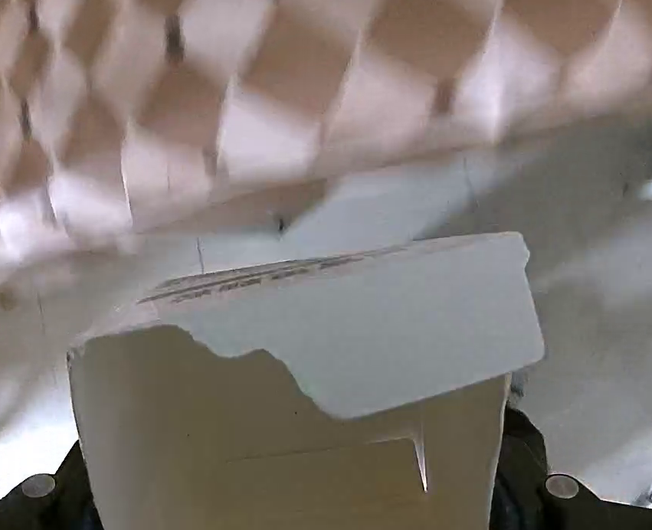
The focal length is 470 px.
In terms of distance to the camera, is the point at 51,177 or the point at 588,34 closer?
the point at 588,34

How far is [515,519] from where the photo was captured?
0.233 feet

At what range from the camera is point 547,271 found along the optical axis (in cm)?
83.3

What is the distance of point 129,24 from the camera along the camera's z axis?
0.677ft

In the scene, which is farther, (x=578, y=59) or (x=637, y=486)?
(x=637, y=486)

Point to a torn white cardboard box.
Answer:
(303, 460)

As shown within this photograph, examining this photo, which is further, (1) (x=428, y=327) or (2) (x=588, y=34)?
(2) (x=588, y=34)

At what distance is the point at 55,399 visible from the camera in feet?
3.938

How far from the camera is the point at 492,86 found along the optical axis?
154 millimetres

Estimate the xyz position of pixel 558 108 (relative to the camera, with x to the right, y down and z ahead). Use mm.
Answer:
(90, -60, 160)

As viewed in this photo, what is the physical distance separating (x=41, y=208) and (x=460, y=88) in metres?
0.218

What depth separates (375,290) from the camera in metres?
0.064

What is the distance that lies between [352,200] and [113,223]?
2.440 ft

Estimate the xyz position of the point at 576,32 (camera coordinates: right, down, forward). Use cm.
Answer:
(9.1, -8.3, 13.9)

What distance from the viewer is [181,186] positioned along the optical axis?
0.662ft

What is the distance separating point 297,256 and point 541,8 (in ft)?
2.784

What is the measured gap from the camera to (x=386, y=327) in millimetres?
64

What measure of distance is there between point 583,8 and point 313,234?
2.749 feet
